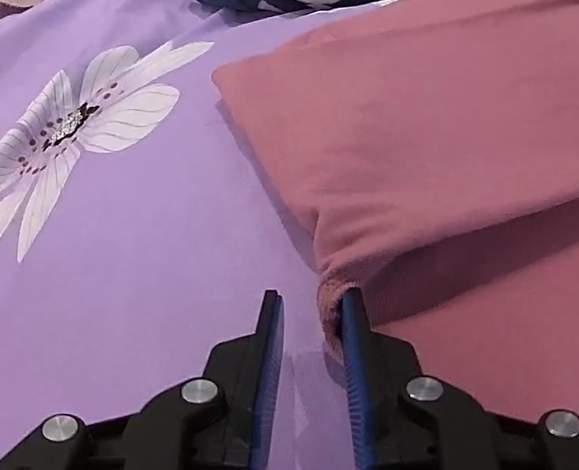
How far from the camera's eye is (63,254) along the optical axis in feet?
0.660

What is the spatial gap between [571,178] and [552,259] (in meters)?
0.032

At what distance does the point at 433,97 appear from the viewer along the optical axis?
0.589 ft

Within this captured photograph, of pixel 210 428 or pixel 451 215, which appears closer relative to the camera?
pixel 210 428

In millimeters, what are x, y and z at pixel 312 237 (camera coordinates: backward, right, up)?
(-163, 8, -1)

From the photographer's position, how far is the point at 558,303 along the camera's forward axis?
0.120m

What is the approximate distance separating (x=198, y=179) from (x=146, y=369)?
8.9cm

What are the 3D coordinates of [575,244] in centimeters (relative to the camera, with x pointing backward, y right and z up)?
(-12.9, 9.4, -0.5)

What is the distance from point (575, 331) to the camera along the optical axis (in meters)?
0.113

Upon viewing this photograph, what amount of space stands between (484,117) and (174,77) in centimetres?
19.6

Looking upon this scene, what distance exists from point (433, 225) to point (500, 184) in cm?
3.1

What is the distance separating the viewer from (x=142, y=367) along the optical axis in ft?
0.489

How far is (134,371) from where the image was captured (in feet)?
0.489

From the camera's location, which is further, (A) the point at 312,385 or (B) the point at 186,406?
(A) the point at 312,385

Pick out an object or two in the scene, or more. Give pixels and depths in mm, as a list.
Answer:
- purple floral sheet (58,263): 199 mm
- pink garment (576,123): 153 mm

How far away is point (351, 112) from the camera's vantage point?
18.2 cm

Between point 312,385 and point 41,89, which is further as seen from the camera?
point 41,89

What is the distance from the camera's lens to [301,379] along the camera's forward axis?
0.434ft
